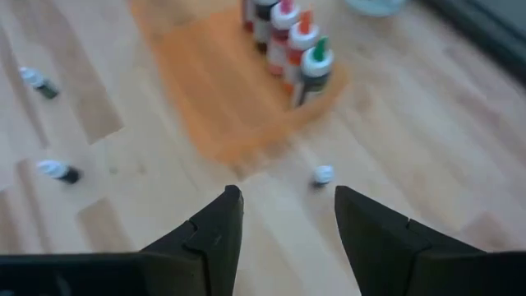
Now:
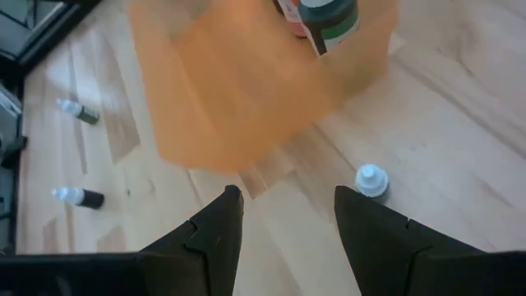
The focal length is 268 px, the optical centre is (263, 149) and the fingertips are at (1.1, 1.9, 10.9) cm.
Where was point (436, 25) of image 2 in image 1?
[353, 91]
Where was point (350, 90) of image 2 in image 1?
[307, 119]
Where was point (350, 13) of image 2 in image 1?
[327, 82]
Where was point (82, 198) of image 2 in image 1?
[66, 173]
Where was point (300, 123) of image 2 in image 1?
[276, 136]
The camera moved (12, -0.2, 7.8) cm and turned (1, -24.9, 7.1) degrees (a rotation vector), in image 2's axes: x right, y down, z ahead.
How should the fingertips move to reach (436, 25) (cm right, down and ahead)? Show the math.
Same point in image 1: (353, 91)
Lens distortion: small
Without the rotation = (353, 91) rotated by (-1, 24.9, -7.1) degrees = (504, 57)
Shift in x = 504 - 436 = 68 px
Pixels from centre = 504 - 263 = 241 px
Depth = (focal length * move right - pixels from centre * move ahead) / shift = (268 * 12 - 241 * 7.8) / 68 = (3216 - 1879.8) / 68 = 1336.2 / 68 = 19.7 cm
Right of the camera: about 12.9 cm
Down from the camera: about -9.3 cm
Offset = (right, down, depth) - fingertips = (12.9, -9.3, 19.7) - (1.1, 1.9, 10.9) = (11.8, -11.2, 8.8) cm
Between the fingers? no
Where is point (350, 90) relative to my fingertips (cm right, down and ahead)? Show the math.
Same point in image 1: (307, 119)
Lens distortion: small
Without the rotation = (307, 119) rotated by (-1, 24.9, -7.1) degrees = (440, 104)
Shift in x = 440 - 350 = 90 px
Pixels from centre = 440 - 263 = 177 px
Depth = (focal length * move right - pixels from centre * move ahead) / shift = (268 * 12 - 177 * 7.8) / 90 = (3216 - 1380.6) / 90 = 1835.4 / 90 = 20.4 cm
Right of the camera = (x - centre x) * depth / focal length = (350 - 263) * 20.4 / 268 = 6.6 cm
Down from the camera = (y - centre y) * depth / focal length = (90 - 149) * 20.4 / 268 = -4.5 cm
Offset = (right, down, depth) - fingertips = (6.6, -4.5, 20.4) - (1.1, 1.9, 10.9) = (5.5, -6.4, 9.5) cm
Between the fingers? no
